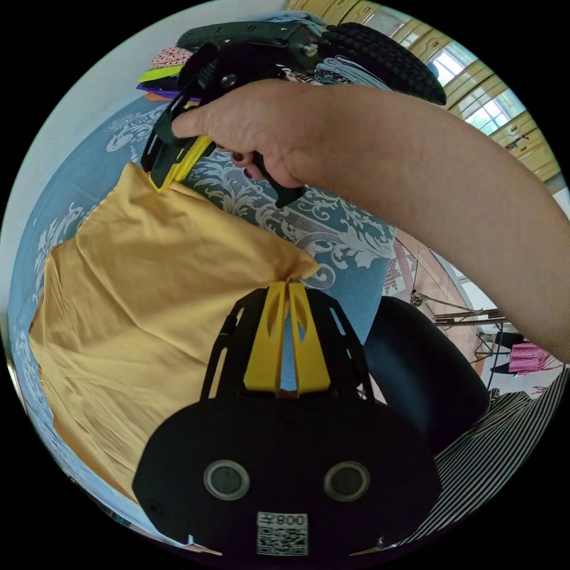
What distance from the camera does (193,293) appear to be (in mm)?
192

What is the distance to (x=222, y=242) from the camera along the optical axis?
20.8 centimetres

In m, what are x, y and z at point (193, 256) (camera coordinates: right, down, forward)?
(-0.127, -0.045, 0.203)

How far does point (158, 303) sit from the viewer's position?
0.181 metres

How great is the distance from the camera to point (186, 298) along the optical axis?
18.8 centimetres

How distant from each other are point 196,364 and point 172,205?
0.239 m

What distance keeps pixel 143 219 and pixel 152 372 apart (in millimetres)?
230

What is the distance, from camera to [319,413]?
4.7 cm

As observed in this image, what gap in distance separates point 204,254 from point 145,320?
4.83 inches

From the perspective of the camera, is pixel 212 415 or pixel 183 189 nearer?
pixel 212 415

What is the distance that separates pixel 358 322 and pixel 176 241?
0.283 m

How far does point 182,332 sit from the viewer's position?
18.5 cm

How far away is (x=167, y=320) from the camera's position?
0.180 metres

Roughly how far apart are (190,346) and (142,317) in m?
0.080

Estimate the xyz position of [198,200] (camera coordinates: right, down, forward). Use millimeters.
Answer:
(-132, -134, 209)

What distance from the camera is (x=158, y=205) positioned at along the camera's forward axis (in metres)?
0.204

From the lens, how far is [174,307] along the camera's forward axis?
183 millimetres

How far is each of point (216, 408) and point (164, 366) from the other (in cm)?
19.5

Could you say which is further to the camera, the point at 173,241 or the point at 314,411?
the point at 173,241

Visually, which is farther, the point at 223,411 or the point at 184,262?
the point at 184,262

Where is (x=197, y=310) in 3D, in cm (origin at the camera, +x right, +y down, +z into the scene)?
(-11.1, 2.6, 18.9)
